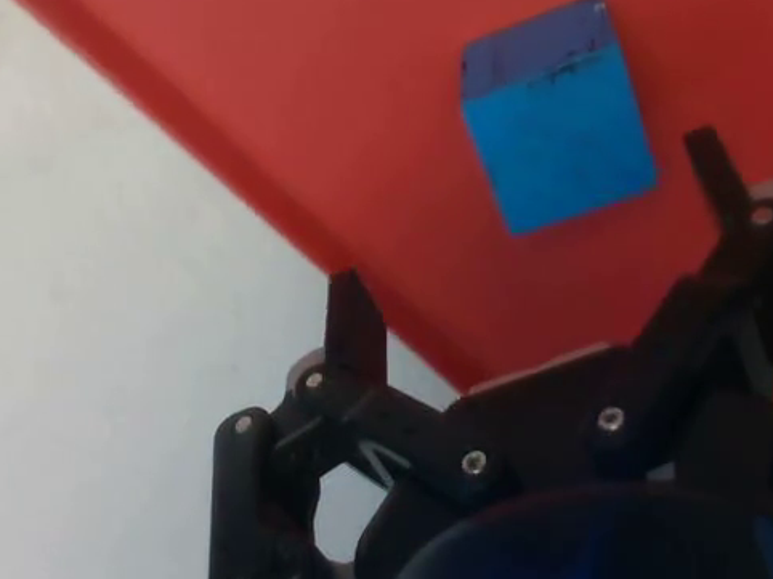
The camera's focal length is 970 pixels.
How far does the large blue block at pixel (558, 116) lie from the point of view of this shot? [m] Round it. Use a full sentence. The estimated depth of the large blue block at pixel (558, 116) from the camera is 0.30 m.
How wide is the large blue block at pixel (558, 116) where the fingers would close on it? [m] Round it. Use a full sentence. The real width of the large blue block at pixel (558, 116) is roughly 0.05 m.
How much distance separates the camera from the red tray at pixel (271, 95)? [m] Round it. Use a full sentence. The red tray at pixel (271, 95) appears at a camera distance of 0.35 m.
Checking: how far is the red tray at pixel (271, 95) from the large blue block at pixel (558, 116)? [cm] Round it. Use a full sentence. The Euclidean distance from the red tray at pixel (271, 95) to the large blue block at pixel (558, 116) measures 11 cm.
